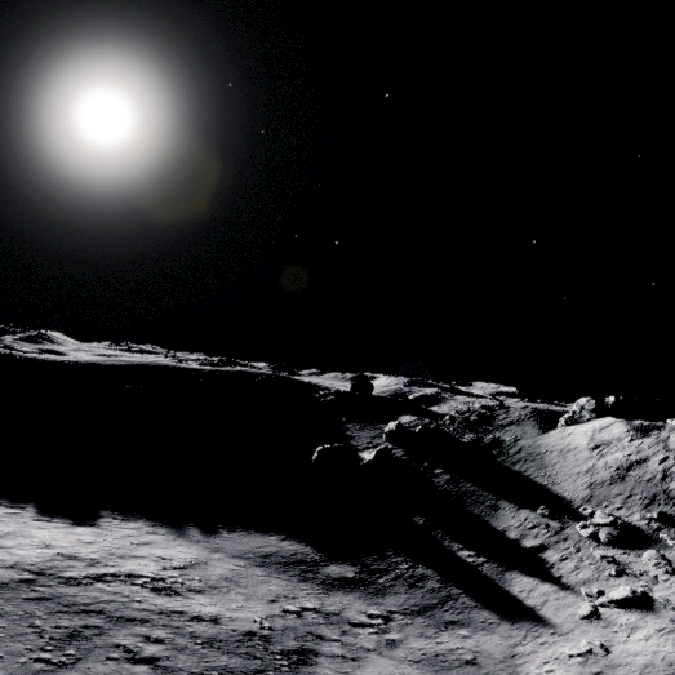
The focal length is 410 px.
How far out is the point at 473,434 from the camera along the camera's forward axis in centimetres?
3995

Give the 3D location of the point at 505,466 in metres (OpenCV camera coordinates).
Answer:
(13.64, 10.56, 33.50)

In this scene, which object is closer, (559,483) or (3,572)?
(3,572)

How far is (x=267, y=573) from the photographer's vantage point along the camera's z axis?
21.4 metres

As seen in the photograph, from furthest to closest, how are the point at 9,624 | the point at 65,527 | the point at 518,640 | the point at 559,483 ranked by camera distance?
the point at 559,483 > the point at 65,527 > the point at 518,640 > the point at 9,624

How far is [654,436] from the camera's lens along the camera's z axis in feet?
104

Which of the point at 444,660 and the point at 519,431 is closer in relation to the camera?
the point at 444,660

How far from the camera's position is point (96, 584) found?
57.4ft

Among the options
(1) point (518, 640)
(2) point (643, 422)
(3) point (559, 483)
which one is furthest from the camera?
(2) point (643, 422)

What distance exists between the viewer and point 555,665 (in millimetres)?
16736

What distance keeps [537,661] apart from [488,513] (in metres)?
11.6

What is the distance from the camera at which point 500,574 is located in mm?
22717

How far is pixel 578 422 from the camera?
3785cm

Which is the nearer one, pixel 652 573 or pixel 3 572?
pixel 3 572

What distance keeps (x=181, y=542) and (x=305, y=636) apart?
9.56m

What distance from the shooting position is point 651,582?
791 inches

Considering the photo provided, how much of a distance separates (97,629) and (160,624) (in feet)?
6.79

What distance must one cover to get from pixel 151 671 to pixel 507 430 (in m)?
34.1

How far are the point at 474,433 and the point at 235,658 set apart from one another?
30541 millimetres

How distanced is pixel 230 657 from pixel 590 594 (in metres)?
16.9

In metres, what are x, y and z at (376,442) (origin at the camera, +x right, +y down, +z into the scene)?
(3.87, 10.37, 40.72)

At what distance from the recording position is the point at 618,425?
114ft

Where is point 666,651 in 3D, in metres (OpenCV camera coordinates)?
(13.10, 12.50, 16.55)
